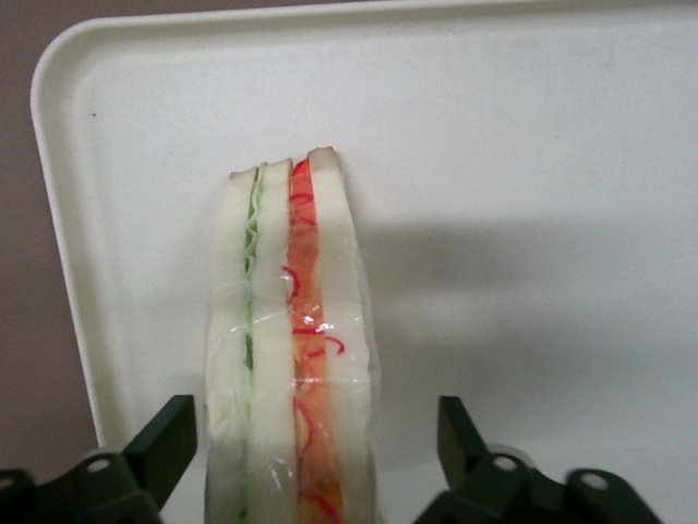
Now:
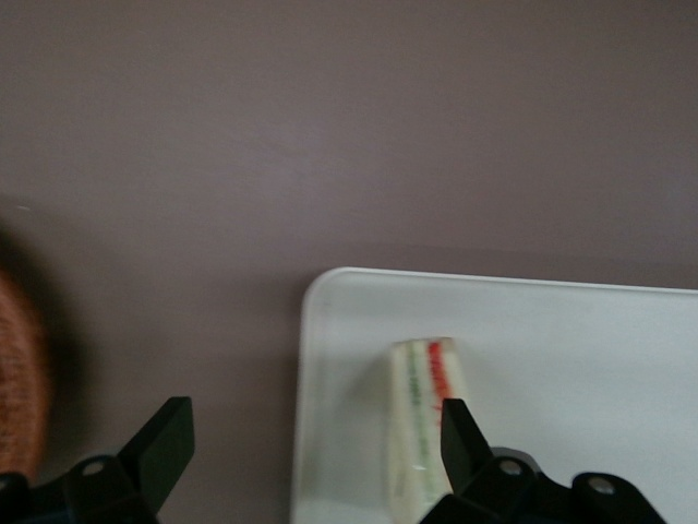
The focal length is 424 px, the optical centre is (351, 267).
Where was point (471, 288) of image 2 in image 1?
[363, 46]
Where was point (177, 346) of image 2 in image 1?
out of view
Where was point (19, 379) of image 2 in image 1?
out of view
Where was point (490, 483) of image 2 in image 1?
on the gripper
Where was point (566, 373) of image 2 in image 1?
[569, 195]
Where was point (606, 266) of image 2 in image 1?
out of view
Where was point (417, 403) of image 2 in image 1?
[232, 257]
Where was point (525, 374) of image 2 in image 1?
[490, 207]
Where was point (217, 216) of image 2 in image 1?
out of view
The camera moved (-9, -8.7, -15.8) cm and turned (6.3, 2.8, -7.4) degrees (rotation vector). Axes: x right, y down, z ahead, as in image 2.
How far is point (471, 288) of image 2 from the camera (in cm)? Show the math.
Same point in image 1: (363, 46)
Lens distortion: small
With the camera's turn undone = (363, 46) rotated by (-6.3, -2.8, 7.4) degrees = (366, 104)
Shift in y = 104 − 288 = -184 px
Pixels from centre = 104 − 267 = -163 px
Depth = (focal length × move down − pixels from centre × move ahead) ÷ shift = (424 × (-8.7) − (-163) × (-15.8)) ÷ (-184) = (-3688.8 − 2575.4) ÷ (-184) = -6264.2 ÷ (-184) = 34.0 cm
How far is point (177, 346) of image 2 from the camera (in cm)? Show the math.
Same point in image 1: out of view, so can't triangulate
Depth by eye ≈ 33.7 cm
